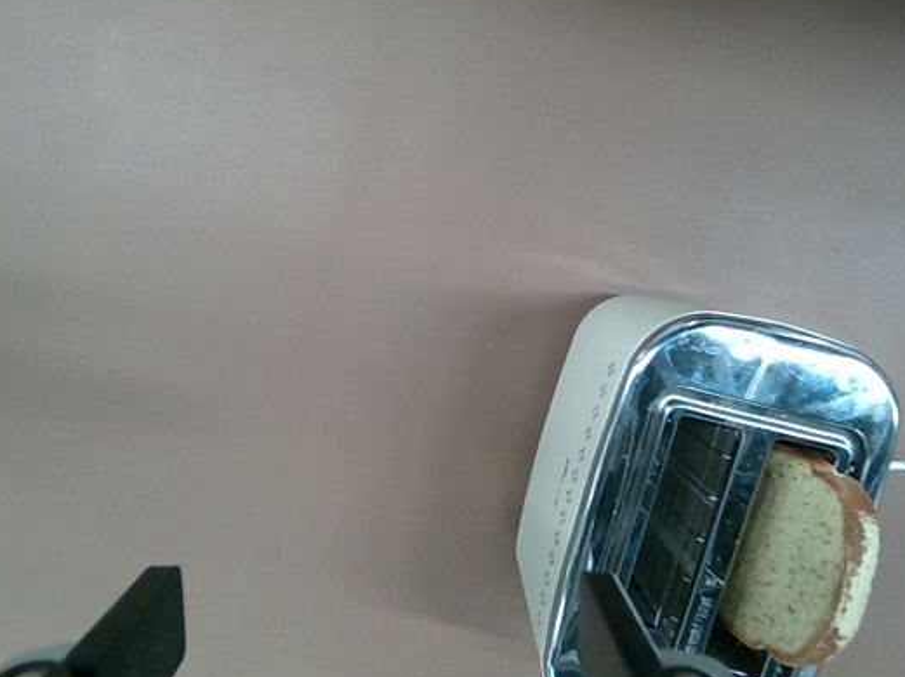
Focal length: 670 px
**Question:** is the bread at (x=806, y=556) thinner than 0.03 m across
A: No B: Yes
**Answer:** A

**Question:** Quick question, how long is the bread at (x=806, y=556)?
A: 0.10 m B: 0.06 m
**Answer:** A

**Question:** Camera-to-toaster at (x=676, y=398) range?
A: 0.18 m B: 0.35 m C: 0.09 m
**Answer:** B

